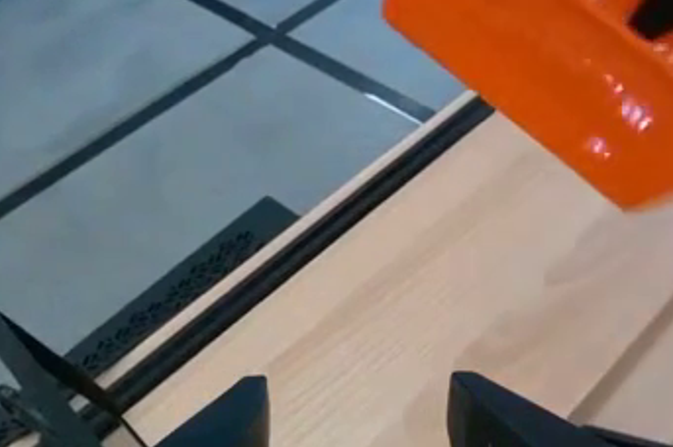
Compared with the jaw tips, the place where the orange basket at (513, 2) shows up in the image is higher.
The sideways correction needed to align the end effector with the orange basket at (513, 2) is 6.7 cm right.
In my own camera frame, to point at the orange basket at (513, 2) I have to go up.
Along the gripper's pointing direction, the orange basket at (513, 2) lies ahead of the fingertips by 15.4 cm.
